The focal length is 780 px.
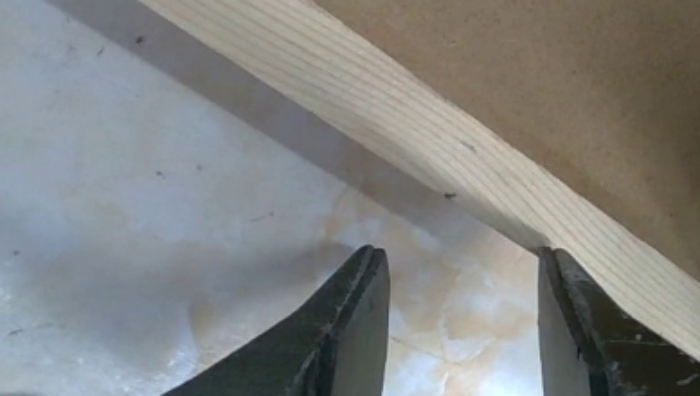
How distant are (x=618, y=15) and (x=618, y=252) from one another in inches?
1.87

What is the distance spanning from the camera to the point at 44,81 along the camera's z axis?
133 mm

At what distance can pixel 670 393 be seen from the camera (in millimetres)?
78

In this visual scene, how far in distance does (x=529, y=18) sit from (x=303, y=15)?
0.047 m

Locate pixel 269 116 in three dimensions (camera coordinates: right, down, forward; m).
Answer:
(-0.014, -0.015, 0.144)

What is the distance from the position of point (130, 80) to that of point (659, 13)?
0.101m

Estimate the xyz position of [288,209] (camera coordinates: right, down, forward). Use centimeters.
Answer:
(-1.1, 0.2, 15.1)

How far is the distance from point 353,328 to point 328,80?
0.133 feet

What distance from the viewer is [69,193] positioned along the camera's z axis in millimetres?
139

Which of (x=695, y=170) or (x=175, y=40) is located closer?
(x=175, y=40)

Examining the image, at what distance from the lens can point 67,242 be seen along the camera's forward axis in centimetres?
14.2

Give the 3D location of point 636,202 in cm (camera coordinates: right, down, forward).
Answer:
(6.2, 0.1, 16.1)

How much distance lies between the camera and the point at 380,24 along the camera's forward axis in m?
0.135

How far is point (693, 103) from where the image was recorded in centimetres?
15.8

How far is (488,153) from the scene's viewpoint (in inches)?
5.35

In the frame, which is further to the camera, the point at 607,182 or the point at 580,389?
the point at 607,182

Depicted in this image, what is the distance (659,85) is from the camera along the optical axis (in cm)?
15.4

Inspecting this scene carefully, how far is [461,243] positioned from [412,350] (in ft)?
0.083

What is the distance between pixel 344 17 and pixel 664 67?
69 mm

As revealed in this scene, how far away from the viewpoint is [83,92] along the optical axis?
0.135 meters

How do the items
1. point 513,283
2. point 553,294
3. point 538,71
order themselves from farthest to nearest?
point 513,283 → point 538,71 → point 553,294

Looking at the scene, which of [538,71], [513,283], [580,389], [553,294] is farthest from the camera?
[513,283]

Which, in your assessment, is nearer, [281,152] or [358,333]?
[358,333]
